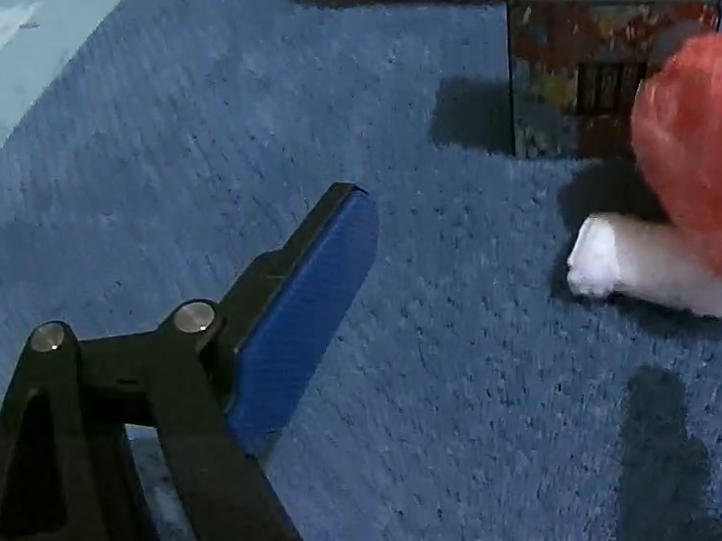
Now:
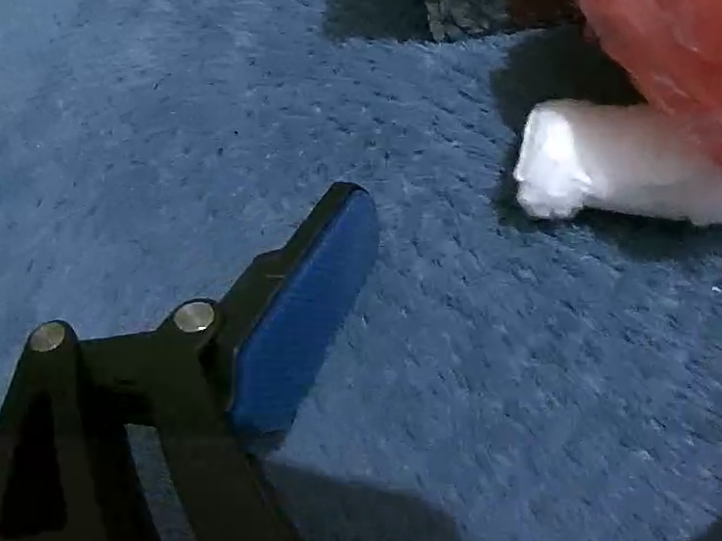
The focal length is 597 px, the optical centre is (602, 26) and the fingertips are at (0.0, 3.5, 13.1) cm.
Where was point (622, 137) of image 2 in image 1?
[650, 244]
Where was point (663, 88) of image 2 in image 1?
[682, 211]
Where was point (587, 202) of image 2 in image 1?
[617, 286]
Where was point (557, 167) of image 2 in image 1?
[599, 259]
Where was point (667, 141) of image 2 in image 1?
[682, 250]
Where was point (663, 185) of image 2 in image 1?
[675, 282]
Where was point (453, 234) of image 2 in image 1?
[513, 298]
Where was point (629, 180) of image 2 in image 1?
[651, 275]
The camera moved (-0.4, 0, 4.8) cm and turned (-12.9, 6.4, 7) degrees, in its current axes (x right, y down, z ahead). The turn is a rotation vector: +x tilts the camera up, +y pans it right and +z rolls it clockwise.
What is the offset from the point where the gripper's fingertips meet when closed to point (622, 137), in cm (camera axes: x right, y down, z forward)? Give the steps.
Match in image 1: (650, 244)
Lens distortion: too large to triangulate
Depth by eye: about 12.5 cm
Right of the camera = (x - centre x) * depth / focal length = (622 - 602) * 12.5 / 597 = 0.4 cm
Down from the camera = (y - centre y) * depth / focal length = (137 - 26) * 12.5 / 597 = 2.3 cm
From the fingertips = (right, down, depth) - fingertips = (0.4, 2.3, 12.5) - (0.0, 3.5, 13.1) = (0.4, -1.2, -0.6) cm
Is that point where the fingertips would close? maybe
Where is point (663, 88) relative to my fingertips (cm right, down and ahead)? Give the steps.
Match in image 1: (682, 211)
Lens distortion: too large to triangulate
Depth by eye: about 11.2 cm
Right of the camera = (x - centre x) * depth / focal length = (663 - 602) * 11.2 / 597 = 1.1 cm
Down from the camera = (y - centre y) * depth / focal length = (88 - 26) * 11.2 / 597 = 1.2 cm
From the fingertips = (right, down, depth) - fingertips = (1.1, 1.2, 11.2) - (0.0, 3.5, 13.1) = (1.1, -2.3, -1.9) cm
Is that point where the fingertips would close? no
